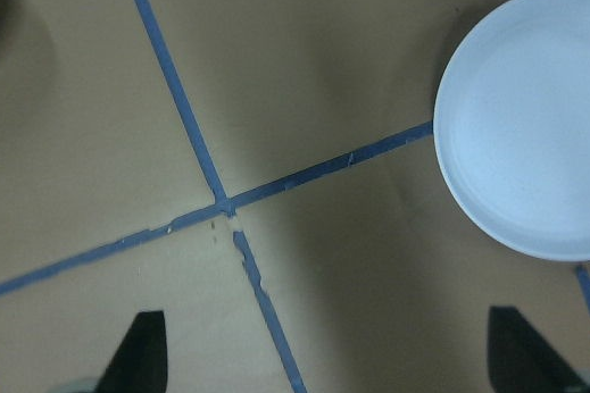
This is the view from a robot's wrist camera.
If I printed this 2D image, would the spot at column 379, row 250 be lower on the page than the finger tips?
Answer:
no
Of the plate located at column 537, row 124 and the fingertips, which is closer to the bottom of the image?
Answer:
the fingertips
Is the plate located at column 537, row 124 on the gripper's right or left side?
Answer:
right
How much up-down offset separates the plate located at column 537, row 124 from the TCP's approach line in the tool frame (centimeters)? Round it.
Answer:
4 centimetres up
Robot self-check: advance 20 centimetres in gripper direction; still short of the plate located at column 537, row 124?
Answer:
yes
